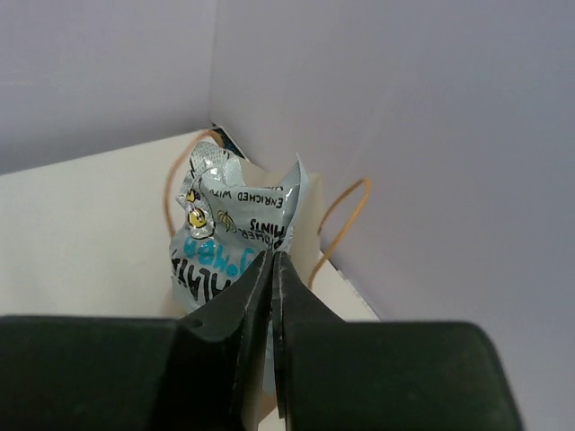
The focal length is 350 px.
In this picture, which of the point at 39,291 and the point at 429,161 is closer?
the point at 429,161

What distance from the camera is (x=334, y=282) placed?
61.1 cm

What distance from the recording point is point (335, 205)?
1.924 ft

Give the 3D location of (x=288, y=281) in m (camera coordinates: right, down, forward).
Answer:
(0.000, 0.018, 0.106)

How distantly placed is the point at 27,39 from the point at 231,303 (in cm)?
62.4

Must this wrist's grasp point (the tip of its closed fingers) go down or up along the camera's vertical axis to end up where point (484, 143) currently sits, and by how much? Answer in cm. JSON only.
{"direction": "up", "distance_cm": 9.9}

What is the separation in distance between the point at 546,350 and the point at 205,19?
0.723m

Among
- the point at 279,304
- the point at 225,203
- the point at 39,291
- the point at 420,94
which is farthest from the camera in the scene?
the point at 39,291

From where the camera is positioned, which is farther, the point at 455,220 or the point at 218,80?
the point at 218,80

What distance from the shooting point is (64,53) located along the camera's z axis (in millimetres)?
546

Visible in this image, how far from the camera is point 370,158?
50.0 centimetres

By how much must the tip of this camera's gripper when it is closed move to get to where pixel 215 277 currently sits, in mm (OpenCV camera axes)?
(-28, 10, 16)

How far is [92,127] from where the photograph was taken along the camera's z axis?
2.170 ft

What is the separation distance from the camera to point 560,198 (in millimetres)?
330

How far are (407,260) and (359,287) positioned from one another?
131 millimetres

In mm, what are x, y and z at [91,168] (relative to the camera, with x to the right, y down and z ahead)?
(-359, -96, 638)

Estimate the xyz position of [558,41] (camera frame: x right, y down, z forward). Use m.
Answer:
(0.230, -0.152, 0.296)

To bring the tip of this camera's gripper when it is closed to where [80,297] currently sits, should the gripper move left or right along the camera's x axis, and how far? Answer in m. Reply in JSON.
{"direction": "left", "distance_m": 0.287}

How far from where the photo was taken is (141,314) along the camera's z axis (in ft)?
1.638

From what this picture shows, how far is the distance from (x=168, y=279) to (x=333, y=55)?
409mm

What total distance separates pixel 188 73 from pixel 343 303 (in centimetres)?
53.4

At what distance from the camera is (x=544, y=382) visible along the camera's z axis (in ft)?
1.319

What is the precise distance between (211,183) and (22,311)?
0.461m

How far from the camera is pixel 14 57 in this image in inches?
20.21

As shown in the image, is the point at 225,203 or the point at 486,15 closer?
the point at 225,203

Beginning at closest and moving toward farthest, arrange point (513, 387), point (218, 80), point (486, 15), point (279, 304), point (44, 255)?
1. point (279, 304)
2. point (486, 15)
3. point (513, 387)
4. point (44, 255)
5. point (218, 80)

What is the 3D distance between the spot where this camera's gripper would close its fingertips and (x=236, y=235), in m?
0.023
